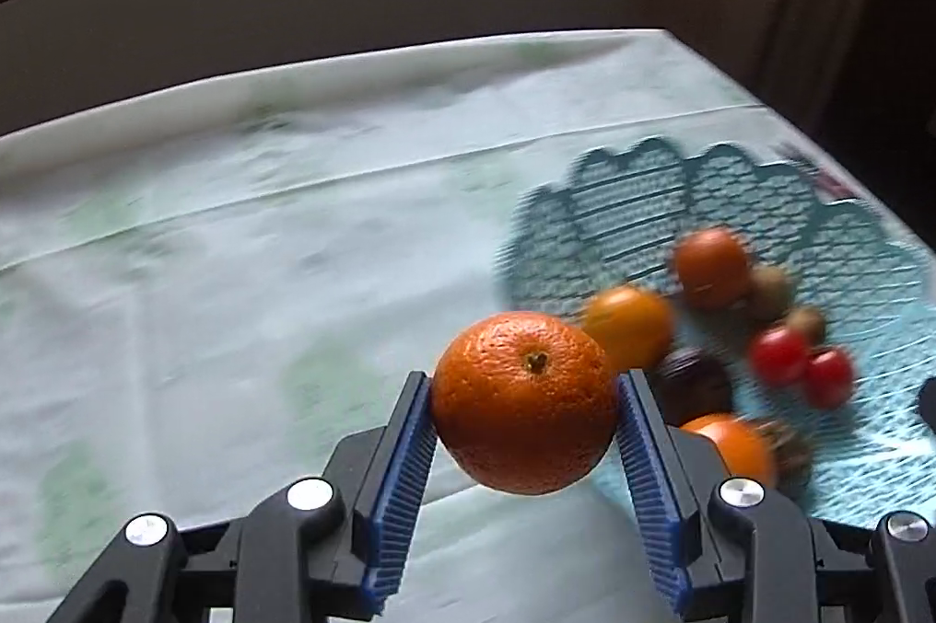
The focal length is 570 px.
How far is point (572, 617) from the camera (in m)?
0.164
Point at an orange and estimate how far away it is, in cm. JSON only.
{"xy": [523, 399], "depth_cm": 10.9}
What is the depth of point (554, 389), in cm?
11.1
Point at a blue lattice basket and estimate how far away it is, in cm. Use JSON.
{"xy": [590, 234], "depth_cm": 26.2}
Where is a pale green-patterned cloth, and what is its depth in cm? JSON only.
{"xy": [211, 283], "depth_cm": 24.3}
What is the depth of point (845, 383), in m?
0.223
